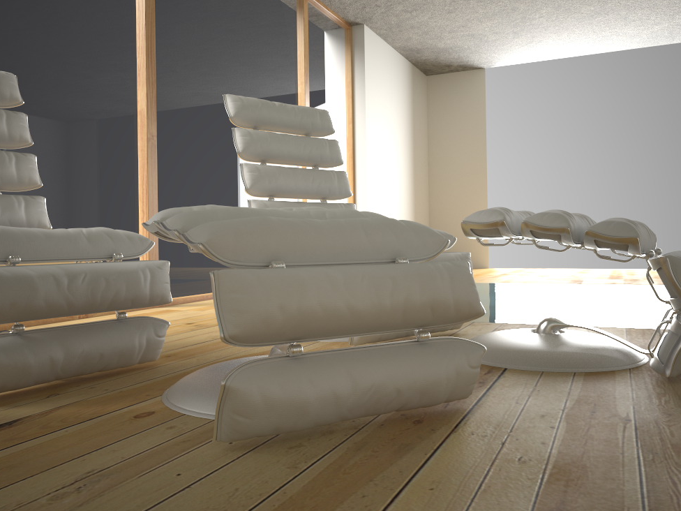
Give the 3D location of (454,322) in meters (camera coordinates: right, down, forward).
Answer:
(0.23, 0.14, 1.27)

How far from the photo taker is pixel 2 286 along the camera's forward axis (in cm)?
134

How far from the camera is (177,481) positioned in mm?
906

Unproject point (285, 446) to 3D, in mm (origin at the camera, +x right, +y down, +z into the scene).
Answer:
(-93, 322, 1054)

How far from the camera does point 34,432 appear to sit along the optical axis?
3.79 feet

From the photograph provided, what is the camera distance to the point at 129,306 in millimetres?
1637

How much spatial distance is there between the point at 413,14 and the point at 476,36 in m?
0.98

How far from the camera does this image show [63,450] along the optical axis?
41.3 inches

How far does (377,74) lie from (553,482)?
18.9 feet

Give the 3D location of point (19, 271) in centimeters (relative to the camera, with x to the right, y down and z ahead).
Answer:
(-72, 4, 139)

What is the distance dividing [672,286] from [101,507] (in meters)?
1.29

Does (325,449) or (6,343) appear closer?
(325,449)

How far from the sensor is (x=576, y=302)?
3.34m

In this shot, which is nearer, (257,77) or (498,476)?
(498,476)

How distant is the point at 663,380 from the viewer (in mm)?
1493

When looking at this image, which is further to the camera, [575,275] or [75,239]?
[575,275]

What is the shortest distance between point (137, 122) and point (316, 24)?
8.29 feet

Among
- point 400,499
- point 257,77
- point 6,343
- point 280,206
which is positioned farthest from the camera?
point 257,77

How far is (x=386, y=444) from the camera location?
3.47 ft

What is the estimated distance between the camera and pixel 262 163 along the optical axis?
8.43 feet

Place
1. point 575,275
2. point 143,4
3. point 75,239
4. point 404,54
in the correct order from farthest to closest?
point 404,54
point 575,275
point 143,4
point 75,239

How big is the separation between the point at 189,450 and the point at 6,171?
55.5 inches

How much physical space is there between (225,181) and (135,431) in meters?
3.06
